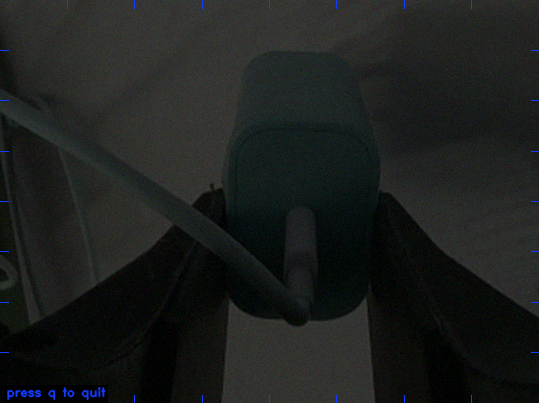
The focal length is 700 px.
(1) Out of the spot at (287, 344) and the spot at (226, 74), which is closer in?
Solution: The spot at (226, 74).
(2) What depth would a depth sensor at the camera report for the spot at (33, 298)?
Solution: Approximately 39.6cm.
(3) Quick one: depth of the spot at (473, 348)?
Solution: Approximately 7.2cm.
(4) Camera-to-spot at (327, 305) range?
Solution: Approximately 13.7cm.
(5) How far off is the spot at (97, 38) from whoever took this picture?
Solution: Approximately 25.2cm.
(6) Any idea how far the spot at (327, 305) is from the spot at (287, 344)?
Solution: Approximately 10.9cm.
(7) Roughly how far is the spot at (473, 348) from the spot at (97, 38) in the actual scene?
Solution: Approximately 21.1cm.
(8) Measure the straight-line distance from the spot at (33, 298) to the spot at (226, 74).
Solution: Approximately 23.8cm.
